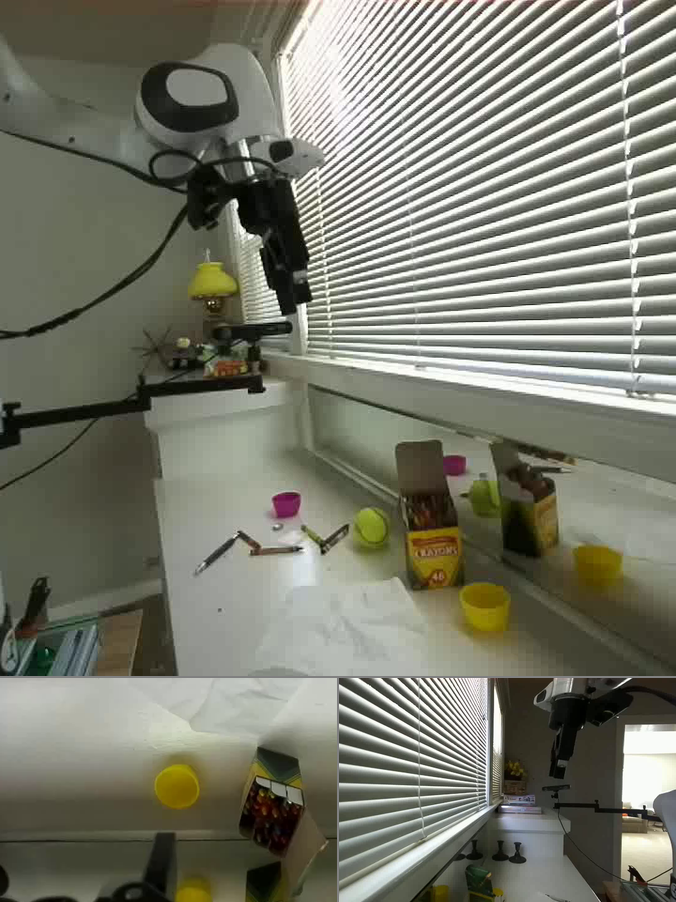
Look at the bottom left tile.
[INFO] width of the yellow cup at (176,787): 6.1 centimetres
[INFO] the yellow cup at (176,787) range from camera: 59.4 centimetres
